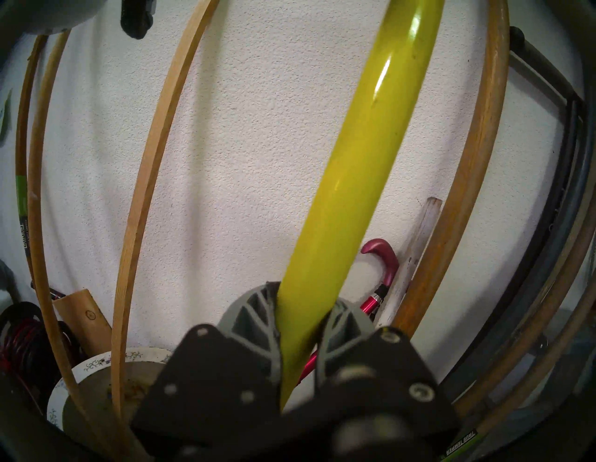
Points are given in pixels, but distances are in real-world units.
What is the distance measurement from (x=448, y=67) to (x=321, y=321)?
0.40 m

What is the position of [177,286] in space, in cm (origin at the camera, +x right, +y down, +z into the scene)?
(-23.8, 12.1, 43.9)

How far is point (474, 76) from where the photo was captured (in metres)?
0.28

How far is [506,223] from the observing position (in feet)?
1.12

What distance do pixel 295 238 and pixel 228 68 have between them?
0.29 meters

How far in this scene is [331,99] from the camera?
321 millimetres

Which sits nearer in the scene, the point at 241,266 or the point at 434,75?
the point at 434,75

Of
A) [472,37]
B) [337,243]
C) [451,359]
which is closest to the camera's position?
[337,243]

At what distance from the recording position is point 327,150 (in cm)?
34.2

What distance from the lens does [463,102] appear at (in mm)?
297

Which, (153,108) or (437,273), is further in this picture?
(153,108)

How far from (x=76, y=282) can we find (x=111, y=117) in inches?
16.48

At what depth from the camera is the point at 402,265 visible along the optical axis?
1.104 feet

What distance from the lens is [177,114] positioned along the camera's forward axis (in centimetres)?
34.1

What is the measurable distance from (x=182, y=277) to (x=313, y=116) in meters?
0.38

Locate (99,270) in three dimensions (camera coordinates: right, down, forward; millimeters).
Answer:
(-438, 101, 448)

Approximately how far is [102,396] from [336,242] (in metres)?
0.64

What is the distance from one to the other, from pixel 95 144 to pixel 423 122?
56.6cm

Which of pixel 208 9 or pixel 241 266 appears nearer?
pixel 208 9

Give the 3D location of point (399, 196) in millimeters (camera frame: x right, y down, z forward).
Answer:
(165, -47, 350)

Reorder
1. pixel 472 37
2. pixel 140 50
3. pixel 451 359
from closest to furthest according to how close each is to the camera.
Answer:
pixel 472 37, pixel 140 50, pixel 451 359

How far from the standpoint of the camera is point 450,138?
0.32 m

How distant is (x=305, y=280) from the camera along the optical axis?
0.314 ft
